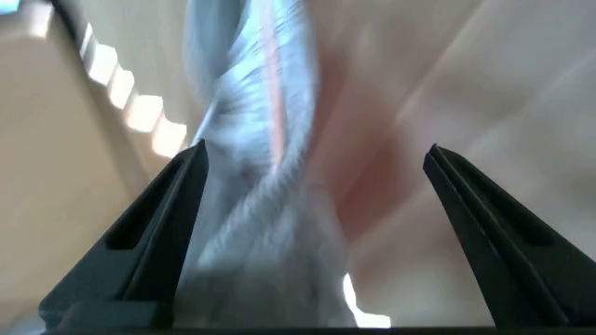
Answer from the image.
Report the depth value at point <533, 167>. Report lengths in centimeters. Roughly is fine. 39
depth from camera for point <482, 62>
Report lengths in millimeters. 342
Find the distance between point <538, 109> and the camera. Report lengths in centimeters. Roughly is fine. 34
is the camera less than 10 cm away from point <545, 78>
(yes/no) no
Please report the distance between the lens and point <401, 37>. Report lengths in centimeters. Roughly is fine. 38
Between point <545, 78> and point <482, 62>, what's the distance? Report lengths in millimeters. 62
